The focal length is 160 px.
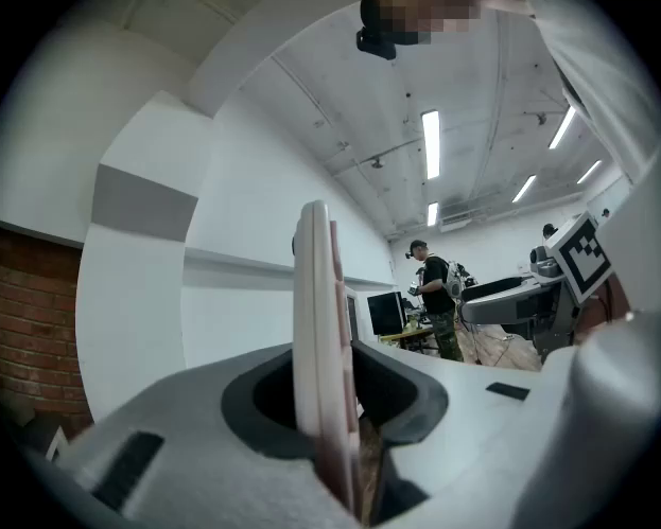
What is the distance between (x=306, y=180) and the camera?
5.229 feet

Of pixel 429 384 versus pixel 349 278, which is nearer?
pixel 429 384

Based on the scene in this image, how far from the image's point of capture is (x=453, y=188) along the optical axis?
10.324 feet

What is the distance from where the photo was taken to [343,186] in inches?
104.59

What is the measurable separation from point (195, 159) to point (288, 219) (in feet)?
2.533

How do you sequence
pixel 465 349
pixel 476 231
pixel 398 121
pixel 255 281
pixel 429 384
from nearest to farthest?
1. pixel 429 384
2. pixel 255 281
3. pixel 398 121
4. pixel 465 349
5. pixel 476 231

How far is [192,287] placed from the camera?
664 mm

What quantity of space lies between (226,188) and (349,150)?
1646 millimetres

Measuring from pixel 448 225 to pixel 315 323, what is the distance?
564.3 centimetres

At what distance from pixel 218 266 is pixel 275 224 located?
472 millimetres

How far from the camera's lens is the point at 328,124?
1.514 meters

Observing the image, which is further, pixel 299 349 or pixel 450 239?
pixel 450 239

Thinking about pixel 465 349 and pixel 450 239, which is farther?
pixel 450 239

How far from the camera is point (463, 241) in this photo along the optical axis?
13.703 feet

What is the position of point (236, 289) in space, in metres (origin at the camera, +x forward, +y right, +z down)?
(0.881, -0.567, 0.154)

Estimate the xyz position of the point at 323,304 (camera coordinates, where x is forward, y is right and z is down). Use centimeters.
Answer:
(7.5, -0.4, 1.9)

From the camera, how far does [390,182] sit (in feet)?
9.449

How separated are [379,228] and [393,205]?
34.80 inches

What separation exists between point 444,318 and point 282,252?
1449 mm

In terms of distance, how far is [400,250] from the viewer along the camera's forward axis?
514.4cm

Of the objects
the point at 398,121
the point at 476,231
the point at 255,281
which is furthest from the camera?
the point at 476,231

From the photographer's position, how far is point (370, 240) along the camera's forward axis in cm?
331.2

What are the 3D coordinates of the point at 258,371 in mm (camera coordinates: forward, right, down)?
(66, -35, 52)
